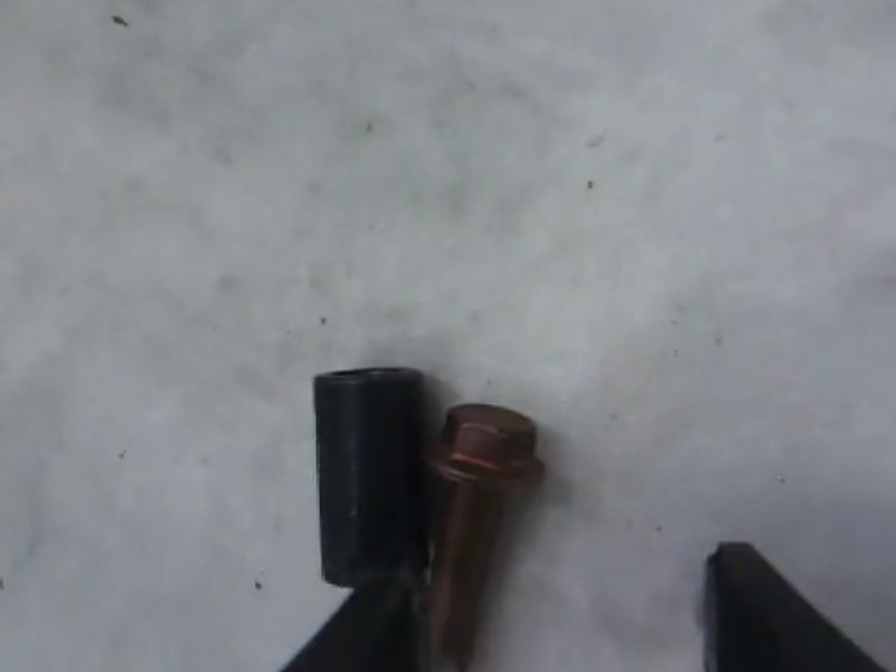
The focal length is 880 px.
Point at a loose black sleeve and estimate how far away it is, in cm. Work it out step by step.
Location: (370, 475)
Edge pixels: (316, 479), (428, 474)
Apparent span = √((428 - 316)² + (479 - 474)²) = 112 px
Actual span ≈ 1.7 cm
Depth = focal length · actual span / apparent span = 880 · 1.7 / 112 = 13.4 cm
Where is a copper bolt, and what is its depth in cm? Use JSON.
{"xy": [467, 543], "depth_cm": 14.1}
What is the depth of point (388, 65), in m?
0.146
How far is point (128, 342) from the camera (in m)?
0.154
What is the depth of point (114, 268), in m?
0.153
